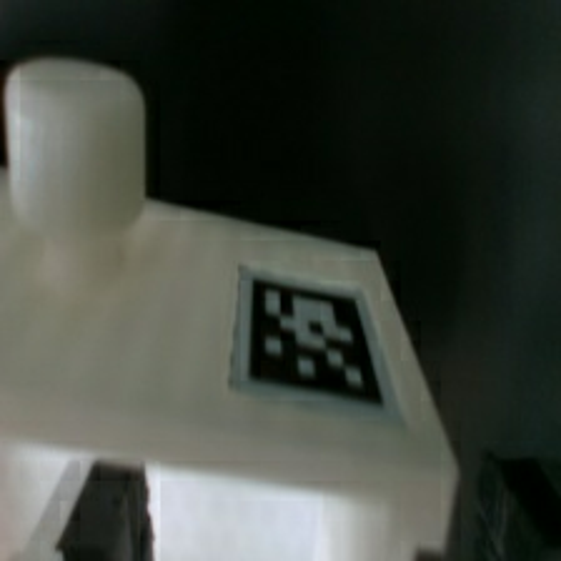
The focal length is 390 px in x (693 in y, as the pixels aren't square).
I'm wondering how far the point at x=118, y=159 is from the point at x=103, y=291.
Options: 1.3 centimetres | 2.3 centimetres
1.3 centimetres
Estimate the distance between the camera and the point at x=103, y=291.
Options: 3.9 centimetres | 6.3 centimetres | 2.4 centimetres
6.3 centimetres
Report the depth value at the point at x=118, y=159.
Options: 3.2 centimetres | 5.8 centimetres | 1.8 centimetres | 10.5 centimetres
5.8 centimetres
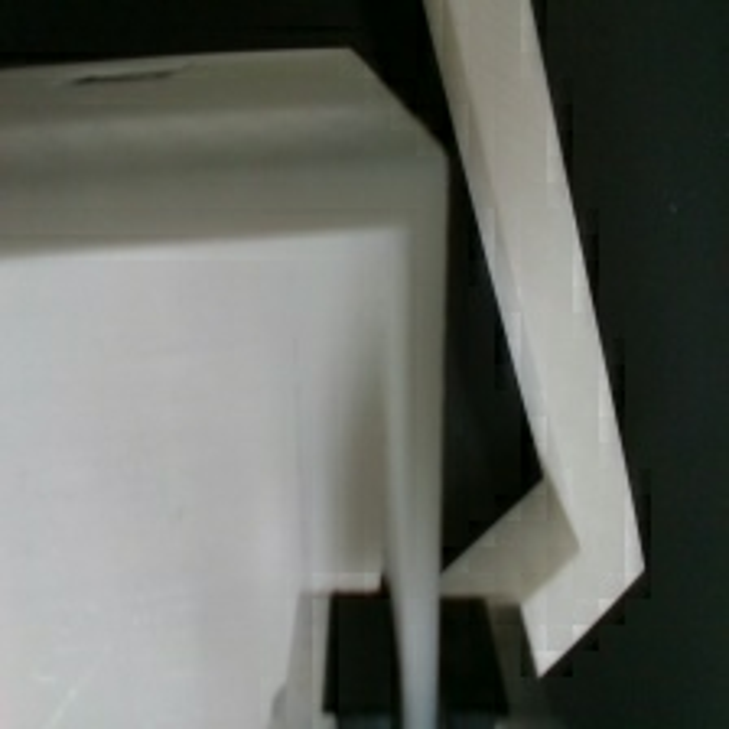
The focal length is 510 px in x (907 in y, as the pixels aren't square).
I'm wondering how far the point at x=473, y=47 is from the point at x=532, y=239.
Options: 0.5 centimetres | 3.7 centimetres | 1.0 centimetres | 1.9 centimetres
3.7 centimetres
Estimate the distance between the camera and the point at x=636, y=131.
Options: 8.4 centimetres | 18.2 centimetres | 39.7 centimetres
18.2 centimetres
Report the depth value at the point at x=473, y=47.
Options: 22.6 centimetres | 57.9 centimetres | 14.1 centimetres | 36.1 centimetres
14.1 centimetres
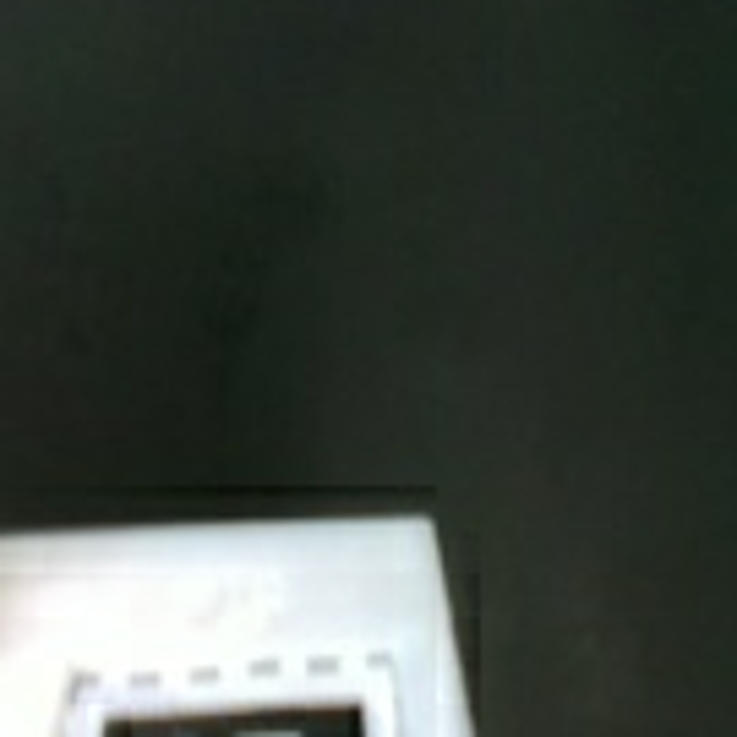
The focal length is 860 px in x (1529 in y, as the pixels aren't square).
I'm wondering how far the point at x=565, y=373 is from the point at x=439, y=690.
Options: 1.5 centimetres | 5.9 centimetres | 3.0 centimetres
5.9 centimetres
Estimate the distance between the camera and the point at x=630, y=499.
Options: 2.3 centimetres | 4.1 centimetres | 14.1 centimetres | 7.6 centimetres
14.1 centimetres
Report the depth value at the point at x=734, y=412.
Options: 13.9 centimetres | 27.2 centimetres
13.9 centimetres
